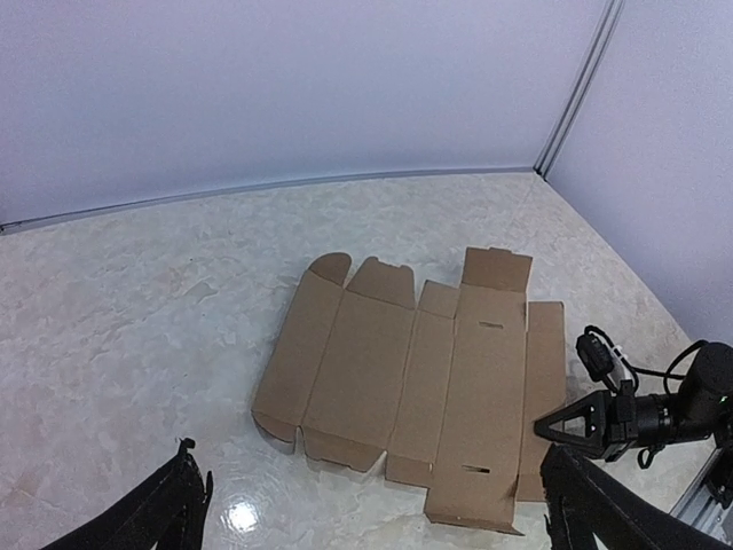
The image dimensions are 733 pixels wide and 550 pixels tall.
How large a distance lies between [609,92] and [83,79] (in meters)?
0.988

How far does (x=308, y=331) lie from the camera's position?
45.4 centimetres

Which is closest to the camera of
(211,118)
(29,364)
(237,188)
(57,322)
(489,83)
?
(29,364)

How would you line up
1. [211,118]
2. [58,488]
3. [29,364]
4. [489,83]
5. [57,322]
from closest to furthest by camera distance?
[58,488] < [29,364] < [57,322] < [211,118] < [489,83]

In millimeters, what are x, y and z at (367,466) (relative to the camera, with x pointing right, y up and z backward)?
(-1, -184, -362)

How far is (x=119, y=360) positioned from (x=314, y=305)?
23.6 cm

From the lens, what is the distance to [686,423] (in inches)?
11.76

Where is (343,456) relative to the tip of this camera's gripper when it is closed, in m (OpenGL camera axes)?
(-0.025, -0.124, -0.270)

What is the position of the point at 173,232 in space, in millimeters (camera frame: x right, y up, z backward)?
(-274, 62, -525)

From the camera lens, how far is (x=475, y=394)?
42.6 cm

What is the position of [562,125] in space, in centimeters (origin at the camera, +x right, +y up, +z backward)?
(47.3, 36.4, -85.7)

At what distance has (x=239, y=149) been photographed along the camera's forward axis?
23.42 inches

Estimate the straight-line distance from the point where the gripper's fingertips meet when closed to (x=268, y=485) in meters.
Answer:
0.291

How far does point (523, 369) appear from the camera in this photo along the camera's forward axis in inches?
17.47

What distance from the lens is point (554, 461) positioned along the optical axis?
8.9cm

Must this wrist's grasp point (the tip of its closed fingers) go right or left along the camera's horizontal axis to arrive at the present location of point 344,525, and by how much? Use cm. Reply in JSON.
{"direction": "left", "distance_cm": 2.3}

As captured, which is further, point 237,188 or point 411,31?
point 237,188

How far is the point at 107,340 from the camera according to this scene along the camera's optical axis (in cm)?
38.8

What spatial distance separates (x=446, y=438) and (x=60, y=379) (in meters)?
0.422

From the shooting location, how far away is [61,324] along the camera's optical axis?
0.384 m

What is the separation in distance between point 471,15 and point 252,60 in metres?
0.369

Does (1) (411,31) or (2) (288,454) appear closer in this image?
(2) (288,454)

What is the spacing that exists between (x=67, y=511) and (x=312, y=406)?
0.275 m

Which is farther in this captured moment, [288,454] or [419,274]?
[419,274]

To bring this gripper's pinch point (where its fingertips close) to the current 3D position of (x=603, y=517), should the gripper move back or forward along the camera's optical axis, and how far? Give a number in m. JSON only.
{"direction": "back", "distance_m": 0.031}

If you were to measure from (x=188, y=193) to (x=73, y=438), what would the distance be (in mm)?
418

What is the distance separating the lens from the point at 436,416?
1.341 ft
